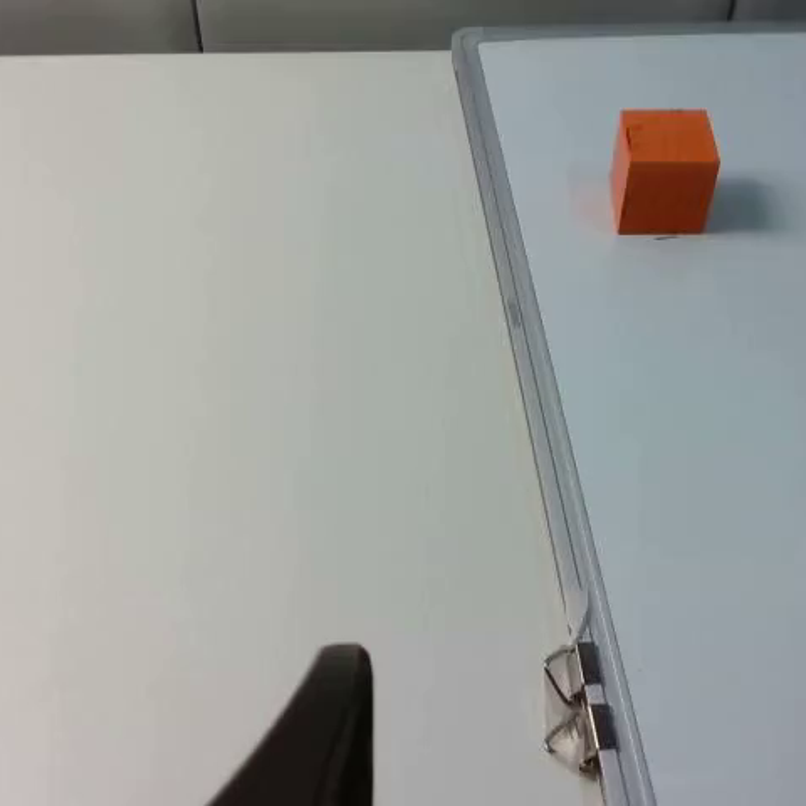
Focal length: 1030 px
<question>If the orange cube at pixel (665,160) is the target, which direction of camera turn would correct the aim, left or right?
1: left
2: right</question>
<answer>2</answer>
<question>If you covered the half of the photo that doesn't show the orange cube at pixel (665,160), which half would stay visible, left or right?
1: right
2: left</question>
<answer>1</answer>
